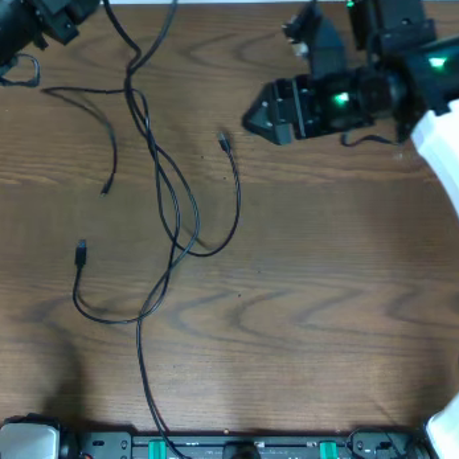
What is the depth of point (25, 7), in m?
0.38
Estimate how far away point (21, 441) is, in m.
0.61
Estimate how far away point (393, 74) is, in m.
0.49
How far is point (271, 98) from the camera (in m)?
0.63
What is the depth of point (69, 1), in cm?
39.6
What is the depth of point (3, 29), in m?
0.38
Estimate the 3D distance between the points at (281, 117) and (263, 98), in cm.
3.5
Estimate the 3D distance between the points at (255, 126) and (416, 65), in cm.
22.9
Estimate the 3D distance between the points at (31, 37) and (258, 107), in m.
0.32
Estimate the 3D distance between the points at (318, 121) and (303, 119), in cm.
2.2
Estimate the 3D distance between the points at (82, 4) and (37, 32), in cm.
3.5
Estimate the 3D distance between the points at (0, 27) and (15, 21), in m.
0.01
